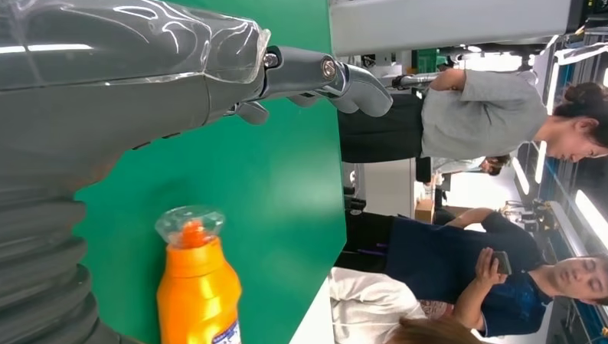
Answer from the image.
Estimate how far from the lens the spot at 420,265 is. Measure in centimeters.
133.8 centimeters
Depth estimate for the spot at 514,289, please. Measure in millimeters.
1224 millimeters
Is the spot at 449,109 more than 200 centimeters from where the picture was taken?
no
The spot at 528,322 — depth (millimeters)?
1216 millimeters
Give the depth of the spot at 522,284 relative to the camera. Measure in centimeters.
122.7 centimeters
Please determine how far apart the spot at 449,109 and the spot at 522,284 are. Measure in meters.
0.727 meters
